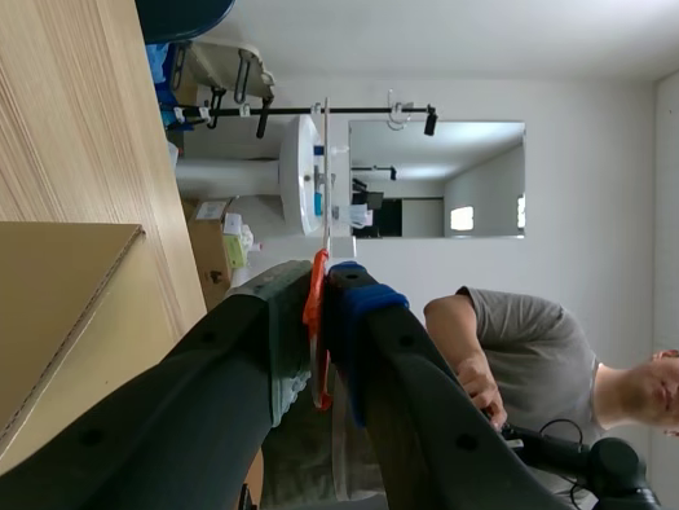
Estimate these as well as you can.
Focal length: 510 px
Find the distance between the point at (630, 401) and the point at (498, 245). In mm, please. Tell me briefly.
roughly 1517 mm
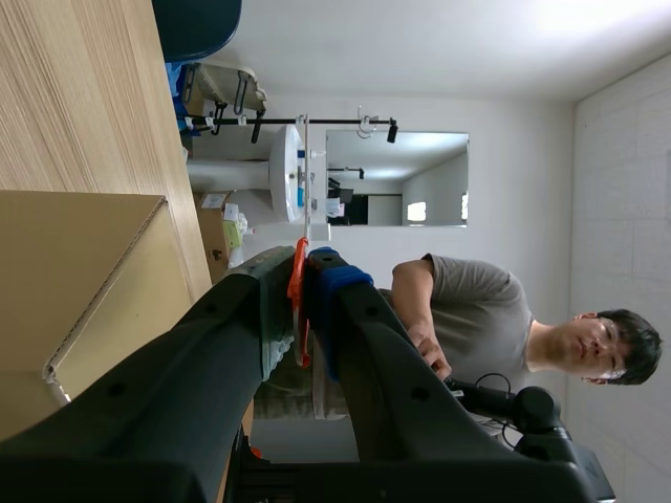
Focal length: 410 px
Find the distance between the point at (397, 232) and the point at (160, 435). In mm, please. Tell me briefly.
roughly 2418 mm
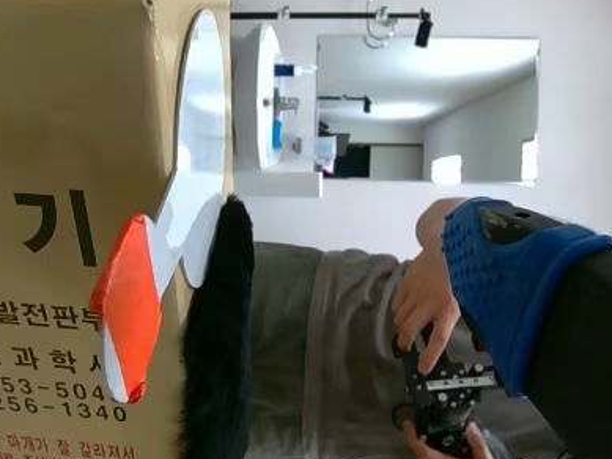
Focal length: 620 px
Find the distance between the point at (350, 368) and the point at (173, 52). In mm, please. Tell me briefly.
roughly 1000 mm
